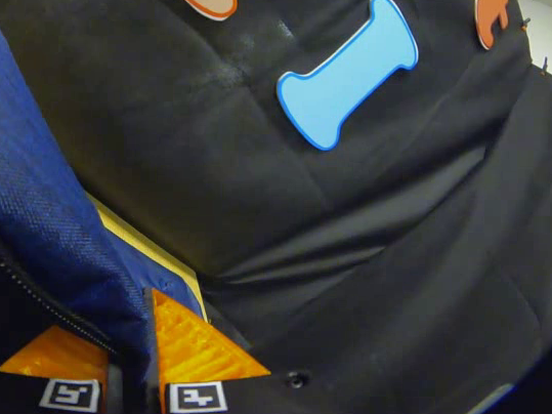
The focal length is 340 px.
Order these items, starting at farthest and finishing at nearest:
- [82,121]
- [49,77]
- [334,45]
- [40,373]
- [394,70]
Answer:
[394,70] → [334,45] → [82,121] → [49,77] → [40,373]

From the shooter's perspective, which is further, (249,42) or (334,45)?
(334,45)

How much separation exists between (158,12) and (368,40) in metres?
0.33

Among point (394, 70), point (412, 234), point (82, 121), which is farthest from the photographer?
point (412, 234)

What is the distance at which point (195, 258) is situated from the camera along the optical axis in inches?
23.82

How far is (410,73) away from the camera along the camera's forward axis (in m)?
0.53

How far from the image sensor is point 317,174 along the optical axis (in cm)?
57.1

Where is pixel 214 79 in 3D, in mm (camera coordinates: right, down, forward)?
(-75, -193, 404)

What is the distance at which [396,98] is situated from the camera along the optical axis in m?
0.55

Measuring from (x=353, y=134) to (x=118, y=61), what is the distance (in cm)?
40.0

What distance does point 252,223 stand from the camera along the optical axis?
589 millimetres

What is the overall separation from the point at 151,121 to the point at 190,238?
10.00 inches

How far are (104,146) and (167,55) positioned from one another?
171 mm

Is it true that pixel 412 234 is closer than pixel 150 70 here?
No

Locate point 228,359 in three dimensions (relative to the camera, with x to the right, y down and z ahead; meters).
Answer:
(-0.010, 0.058, 0.099)

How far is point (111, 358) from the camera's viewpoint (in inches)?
3.39

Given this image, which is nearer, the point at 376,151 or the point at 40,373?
the point at 40,373

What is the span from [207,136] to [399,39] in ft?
1.29

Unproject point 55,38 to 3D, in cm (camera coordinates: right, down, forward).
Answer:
(-25.7, -23.7, 28.3)

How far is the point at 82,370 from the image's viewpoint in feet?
0.25

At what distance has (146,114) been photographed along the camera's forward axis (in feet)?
1.31

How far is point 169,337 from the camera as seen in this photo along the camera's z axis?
10.4cm

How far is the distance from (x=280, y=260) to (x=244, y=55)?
448 millimetres
